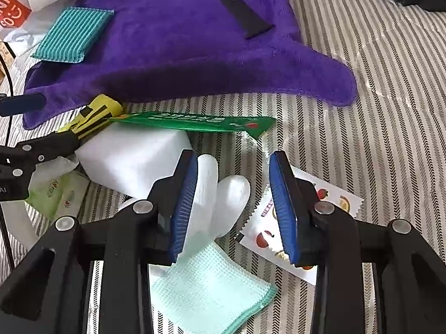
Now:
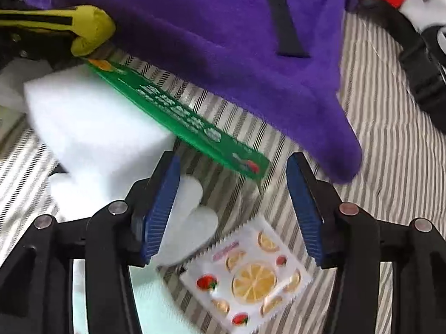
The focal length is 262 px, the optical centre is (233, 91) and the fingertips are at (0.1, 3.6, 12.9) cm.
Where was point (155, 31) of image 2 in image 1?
[145, 74]
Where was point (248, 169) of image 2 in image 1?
[245, 128]
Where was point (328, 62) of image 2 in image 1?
[280, 20]
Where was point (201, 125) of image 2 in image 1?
[205, 119]
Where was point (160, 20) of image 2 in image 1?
[149, 66]
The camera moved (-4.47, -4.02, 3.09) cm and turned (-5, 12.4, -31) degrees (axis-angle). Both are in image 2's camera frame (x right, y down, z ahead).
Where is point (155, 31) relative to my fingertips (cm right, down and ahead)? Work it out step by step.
In image 1: (145, 74)
Lens distortion: small
Without the rotation = (145, 74) rotated by (5, -12.4, 31) degrees = (108, -15)
Disparity in x = 108 - 155 = -47 px
Pixels from centre = 108 - 233 = -125 px
Depth = (focal length * move right - pixels from centre * move ahead) / disparity = (262 * (-4.47) - (-125) * 3.09) / (-47) = (-1171.14 - (-386.25)) / (-47) = -784.89 / (-47) = 16.7 cm
Right of the camera ~ -5.2 cm
Down from the camera ~ -4.0 cm
Offset = (right, down, depth) - fingertips = (-5.2, -4.0, 16.7) - (0.1, 3.6, 12.9) = (-5.3, -7.6, 3.8) cm
Would closing now pinch that exact spot? no
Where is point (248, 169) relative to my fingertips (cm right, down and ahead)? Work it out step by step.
In image 1: (245, 128)
Lens distortion: small
Without the rotation = (245, 128) rotated by (5, -12.4, 31) degrees = (176, 92)
Disparity in y = 92 - 169 = -77 px
Pixels from centre = 92 - 91 = 1 px
Depth = (focal length * move down - pixels from centre * move ahead) / disparity = (262 * (-4.02) - 1 * 3.09) / (-77) = (-1053.24 - 3.09) / (-77) = -1056.33 / (-77) = 13.7 cm
Right of the camera ~ 0.8 cm
Down from the camera ~ 4.2 cm
Offset = (right, down, depth) - fingertips = (0.8, 4.2, 13.7) - (0.1, 3.6, 12.9) = (0.7, 0.6, 0.8) cm
Would closing now pinch that exact spot? maybe
